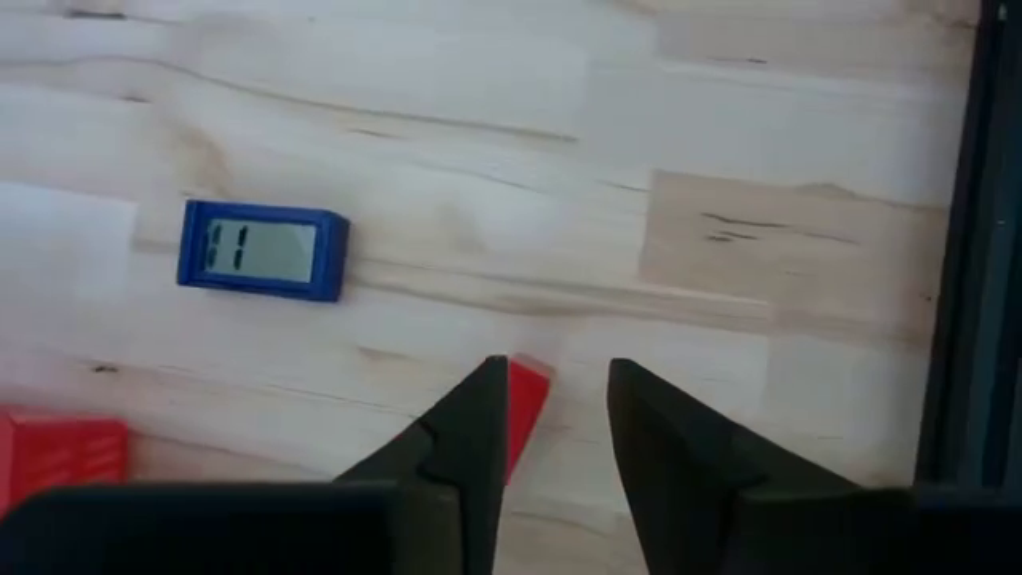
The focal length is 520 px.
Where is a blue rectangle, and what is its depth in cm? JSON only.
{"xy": [264, 253], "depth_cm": 20.5}
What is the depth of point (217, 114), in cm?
22.3
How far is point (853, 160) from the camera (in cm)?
19.3
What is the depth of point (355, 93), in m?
0.217
